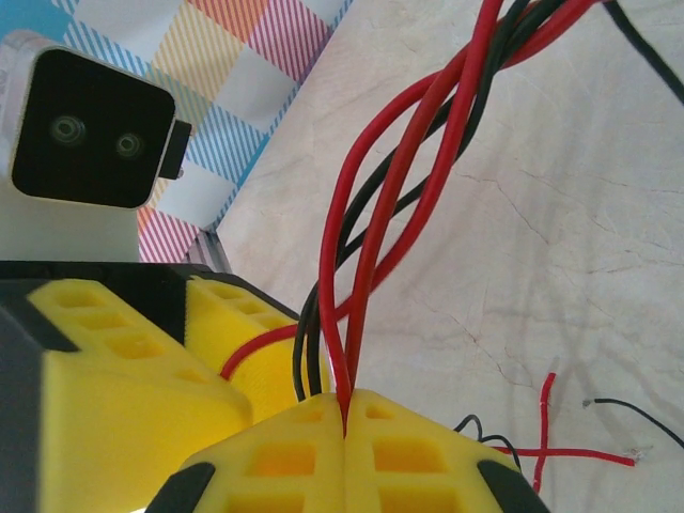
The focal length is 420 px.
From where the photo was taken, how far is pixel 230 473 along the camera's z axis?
6.1cm

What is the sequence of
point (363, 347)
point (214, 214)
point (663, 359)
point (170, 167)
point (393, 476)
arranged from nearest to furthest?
point (393, 476) < point (170, 167) < point (663, 359) < point (363, 347) < point (214, 214)

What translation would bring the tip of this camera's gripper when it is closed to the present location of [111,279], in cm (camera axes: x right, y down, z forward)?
(-7.4, -2.8, 4.1)

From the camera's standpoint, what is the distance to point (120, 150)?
5.19 inches

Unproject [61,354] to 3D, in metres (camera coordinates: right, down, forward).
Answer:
(-0.050, 0.018, 0.076)

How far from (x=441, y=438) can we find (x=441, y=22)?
39.0cm

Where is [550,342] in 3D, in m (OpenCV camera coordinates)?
(0.107, 0.042, 0.209)

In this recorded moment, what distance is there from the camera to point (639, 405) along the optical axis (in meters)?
0.174

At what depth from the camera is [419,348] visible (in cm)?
26.7

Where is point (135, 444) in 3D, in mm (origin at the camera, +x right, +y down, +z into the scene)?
(-37, 34, 76)

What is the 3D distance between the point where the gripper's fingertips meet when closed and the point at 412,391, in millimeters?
180

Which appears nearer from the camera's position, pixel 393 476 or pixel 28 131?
pixel 393 476

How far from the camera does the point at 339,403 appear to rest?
0.275 feet

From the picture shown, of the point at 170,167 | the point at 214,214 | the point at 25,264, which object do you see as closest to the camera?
the point at 25,264

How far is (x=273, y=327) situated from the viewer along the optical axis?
12.1 centimetres

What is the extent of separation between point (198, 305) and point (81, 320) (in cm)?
4.3

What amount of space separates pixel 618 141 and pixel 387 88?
0.229m

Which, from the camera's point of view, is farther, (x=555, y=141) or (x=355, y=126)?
(x=355, y=126)

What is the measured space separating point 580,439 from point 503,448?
0.037 meters

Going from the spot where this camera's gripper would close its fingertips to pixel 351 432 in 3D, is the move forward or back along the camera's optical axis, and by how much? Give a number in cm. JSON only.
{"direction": "back", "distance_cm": 2.0}

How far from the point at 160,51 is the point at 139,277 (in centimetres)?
47.9

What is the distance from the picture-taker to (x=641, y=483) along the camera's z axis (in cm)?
16.5

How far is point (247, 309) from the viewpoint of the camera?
0.133m

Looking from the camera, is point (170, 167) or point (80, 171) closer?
point (80, 171)

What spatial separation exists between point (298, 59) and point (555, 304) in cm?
50.9

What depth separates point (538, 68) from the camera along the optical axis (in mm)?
273

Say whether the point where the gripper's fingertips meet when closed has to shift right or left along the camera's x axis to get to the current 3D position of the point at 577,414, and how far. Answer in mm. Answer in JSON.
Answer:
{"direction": "right", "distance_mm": 108}
